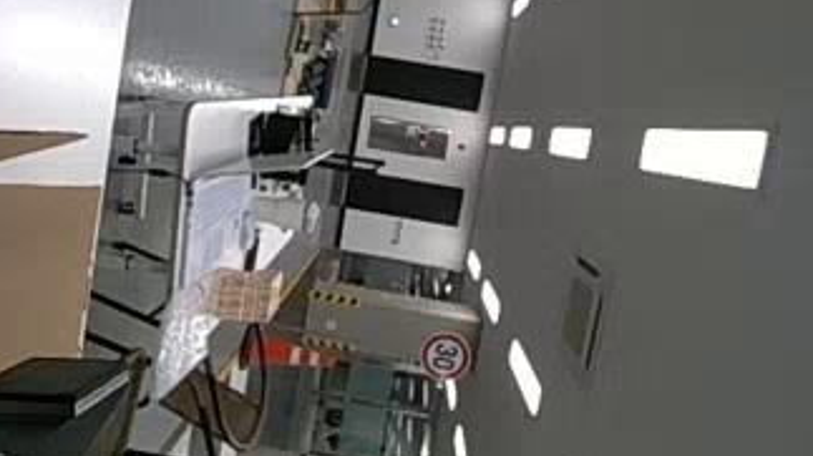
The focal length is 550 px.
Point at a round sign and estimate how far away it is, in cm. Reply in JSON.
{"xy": [446, 351], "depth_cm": 492.7}
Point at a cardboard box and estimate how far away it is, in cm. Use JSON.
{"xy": [13, 230], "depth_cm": 28.4}
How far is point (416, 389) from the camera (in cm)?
1130.7
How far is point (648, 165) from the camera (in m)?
3.55
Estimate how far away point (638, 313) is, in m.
3.40
